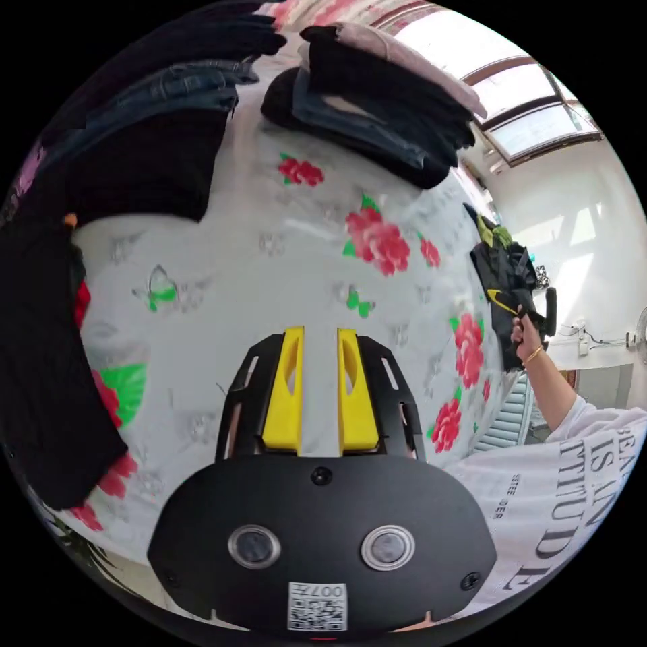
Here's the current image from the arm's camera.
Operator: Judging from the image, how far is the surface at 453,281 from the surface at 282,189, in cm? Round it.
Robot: 41
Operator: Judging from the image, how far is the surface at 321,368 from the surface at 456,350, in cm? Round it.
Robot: 35
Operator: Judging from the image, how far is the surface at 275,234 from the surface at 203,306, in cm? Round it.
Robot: 12
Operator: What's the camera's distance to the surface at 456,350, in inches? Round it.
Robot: 15
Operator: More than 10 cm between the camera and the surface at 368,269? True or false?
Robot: true
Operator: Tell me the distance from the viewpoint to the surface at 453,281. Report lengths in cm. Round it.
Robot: 39
